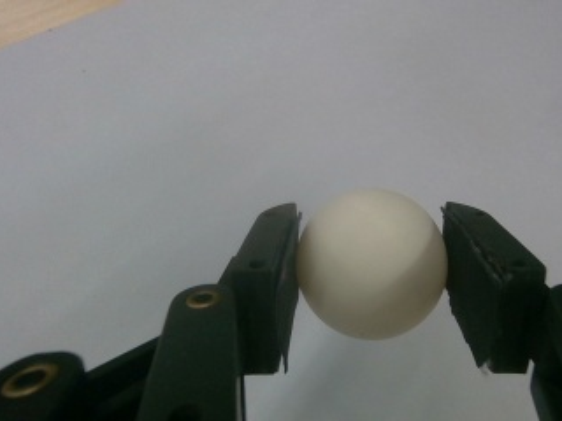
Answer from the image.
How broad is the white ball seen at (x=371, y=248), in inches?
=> My estimate is 1.4 in.
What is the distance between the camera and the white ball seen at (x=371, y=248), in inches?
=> It's 3.2 in away.
